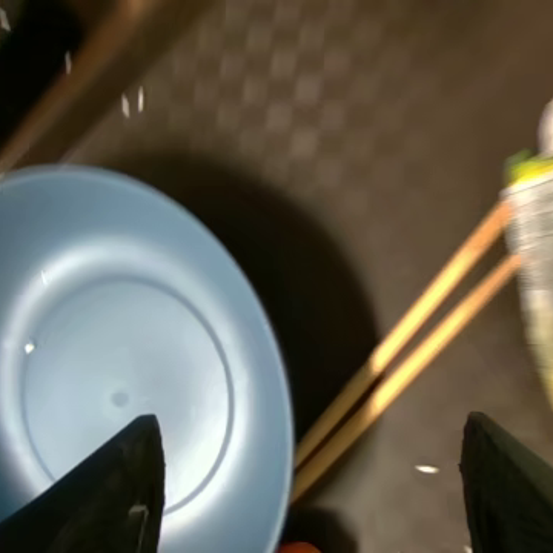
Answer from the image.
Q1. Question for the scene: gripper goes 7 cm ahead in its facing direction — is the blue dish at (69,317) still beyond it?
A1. Yep

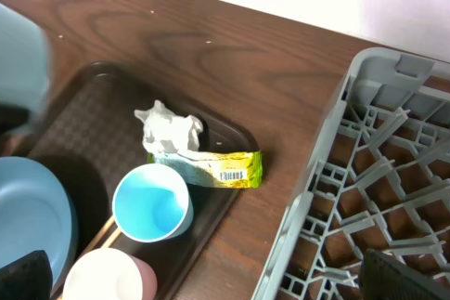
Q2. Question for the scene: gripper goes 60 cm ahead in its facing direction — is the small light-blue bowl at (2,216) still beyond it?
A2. Nope

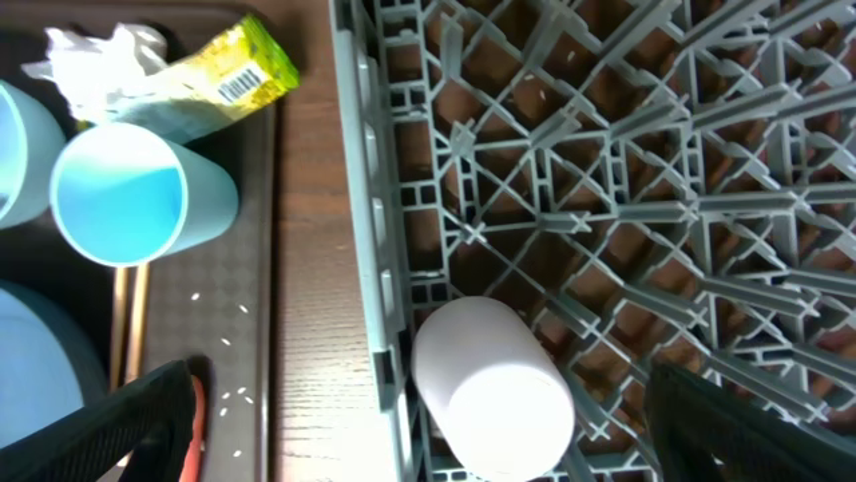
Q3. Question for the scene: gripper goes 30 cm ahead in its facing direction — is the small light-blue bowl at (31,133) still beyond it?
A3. Nope

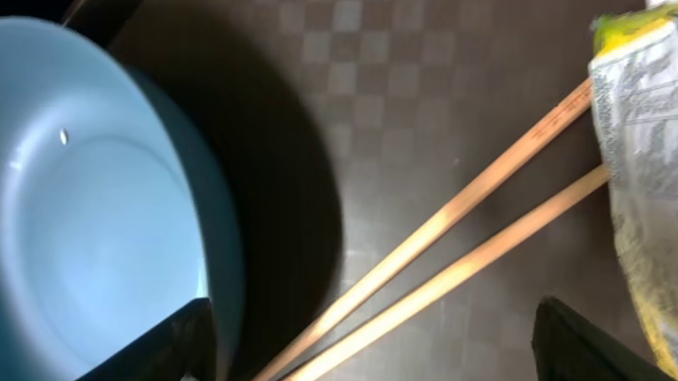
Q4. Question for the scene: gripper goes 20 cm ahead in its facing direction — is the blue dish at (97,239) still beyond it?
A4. Nope

